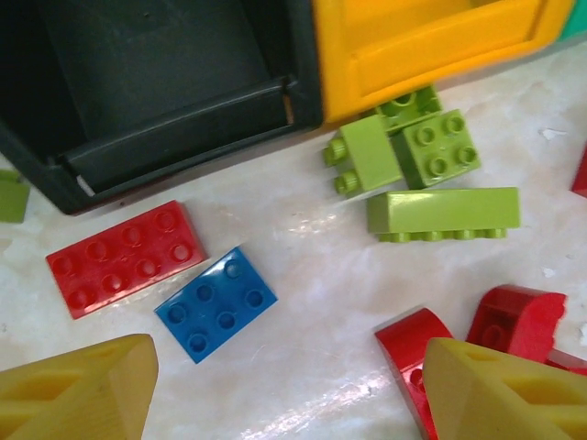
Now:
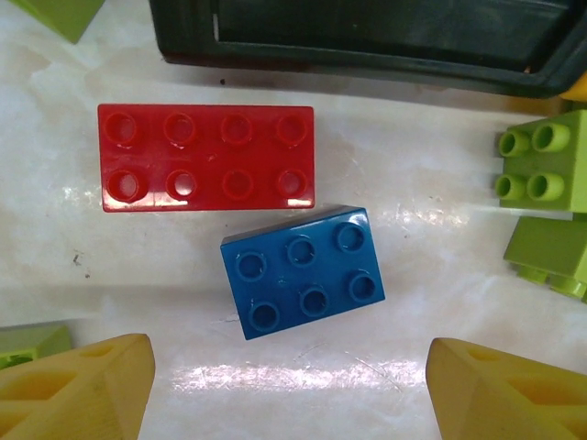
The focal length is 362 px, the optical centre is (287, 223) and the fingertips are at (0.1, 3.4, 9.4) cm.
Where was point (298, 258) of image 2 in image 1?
[204, 297]
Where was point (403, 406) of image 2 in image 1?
[343, 368]
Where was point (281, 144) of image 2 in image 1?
[164, 231]
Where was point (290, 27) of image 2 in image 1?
[129, 169]
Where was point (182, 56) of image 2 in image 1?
[79, 210]
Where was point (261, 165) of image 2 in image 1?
[157, 249]
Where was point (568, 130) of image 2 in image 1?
[342, 141]
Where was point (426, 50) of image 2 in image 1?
[219, 141]
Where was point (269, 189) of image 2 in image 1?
[168, 262]
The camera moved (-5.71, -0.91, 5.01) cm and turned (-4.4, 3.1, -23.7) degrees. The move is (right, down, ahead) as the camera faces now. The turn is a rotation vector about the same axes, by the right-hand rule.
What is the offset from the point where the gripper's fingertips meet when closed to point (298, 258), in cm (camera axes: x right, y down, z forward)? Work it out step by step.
In image 1: (204, 297)
Lens distortion: small
Without the rotation = (204, 297) rotated by (4.4, -3.1, 23.7) degrees = (167, 226)
Parallax in x = 167 − 298 = -131 px
Pixels from centre = 167 − 287 = -120 px
Depth = (focal length × move right − pixels from centre × move ahead) / parallax = (362 × (-5.71) − (-120) × 5.01) / (-131) = (-2067.02 − (-601.2)) / (-131) = -1465.82 / (-131) = 11.2 cm
Right of the camera = (x − centre x) × depth / focal length = (298 − 287) × 11.2 / 362 = 0.3 cm
Down from the camera = (y − centre y) × depth / focal length = (258 − 223) × 11.2 / 362 = 1.1 cm
Offset = (right, down, depth) − fingertips = (0.3, 1.1, 11.2) − (0.1, 3.4, 9.4) = (0.2, -2.3, 1.8) cm
Is that point where the fingertips would close? no
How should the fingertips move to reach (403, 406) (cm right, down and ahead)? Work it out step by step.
In image 1: (343, 368)
Lens distortion: small
Without the rotation = (343, 368) rotated by (4.4, -3.1, 23.7) degrees = (267, 343)
Parallax in x = 267 − 403 = -136 px
Pixels from centre = 267 − 287 = -20 px
Depth = (focal length × move right − pixels from centre × move ahead) / parallax = (362 × (-5.71) − (-20) × 5.01) / (-136) = (-2067.02 − (-100.2)) / (-136) = -1966.82 / (-136) = 14.5 cm
Right of the camera = (x − centre x) × depth / focal length = (403 − 287) × 14.5 / 362 = 4.6 cm
Down from the camera = (y − centre y) × depth / focal length = (406 − 223) × 14.5 / 362 = 7.3 cm
Offset = (right, down, depth) − fingertips = (4.6, 7.3, 14.5) − (0.1, 3.4, 9.4) = (4.5, 3.9, 5.1) cm
Is that point where the fingertips would close? no
